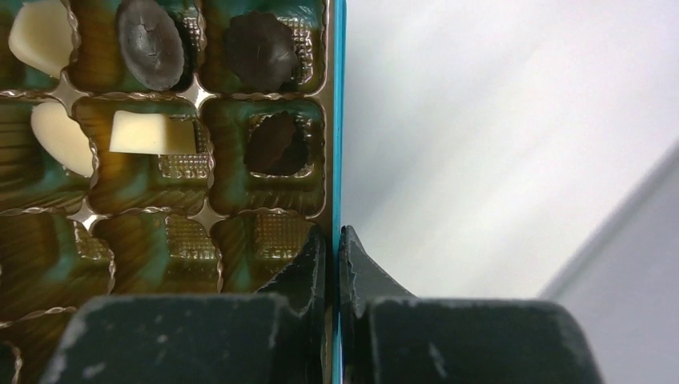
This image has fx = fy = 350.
Which lies at a shorter distance from the camera: the spot at (x=573, y=177) or the spot at (x=375, y=258)? Reply in plain English.
Answer: In the depth comparison of the spot at (x=573, y=177) and the spot at (x=375, y=258), the closer one is the spot at (x=375, y=258).
does the camera sit more than 7 cm from the spot at (x=55, y=303)
True or false?
Answer: true
How far away does the spot at (x=659, y=322) sit from the point where this was shot? Reply in plain English.
Answer: In this image, the depth of the spot at (x=659, y=322) is roughly 30.7 cm.
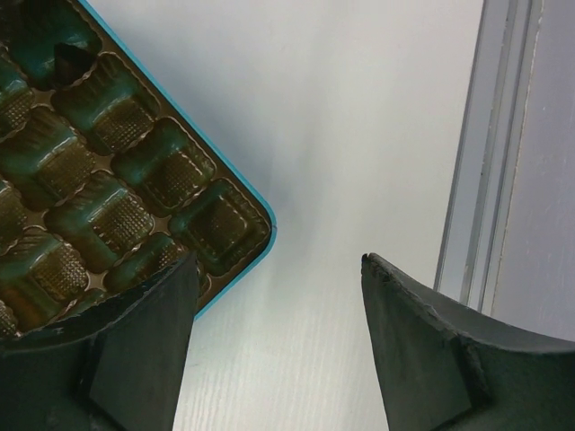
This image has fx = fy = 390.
Which lies at a shorter distance from the camera: the spot at (x=88, y=111) or the spot at (x=510, y=227)? Reply in plain English.
Answer: In the depth comparison of the spot at (x=88, y=111) and the spot at (x=510, y=227), the closer one is the spot at (x=88, y=111).
does the camera sit more than 60 cm from the spot at (x=327, y=78)
True or false?
Answer: false
How far away does the spot at (x=435, y=216) sit from the point where this was shot? Reply in plain English.
Answer: In this image, the depth of the spot at (x=435, y=216) is roughly 29.3 cm.
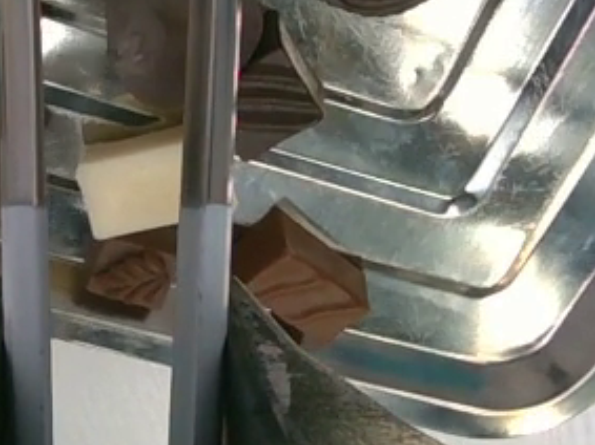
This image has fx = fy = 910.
Which lies at a shorter distance from the camera: the spot at (x=9, y=368) or the spot at (x=432, y=194)? Reply in plain English.
Answer: In the depth comparison of the spot at (x=9, y=368) and the spot at (x=432, y=194), the closer one is the spot at (x=9, y=368).
does the camera sit more than 40 cm from the spot at (x=457, y=160)
True or false?
Answer: false
How far away does the spot at (x=560, y=112) sit from the point where this was shot? Reply in plain English.
Answer: In this image, the depth of the spot at (x=560, y=112) is roughly 24.5 cm.
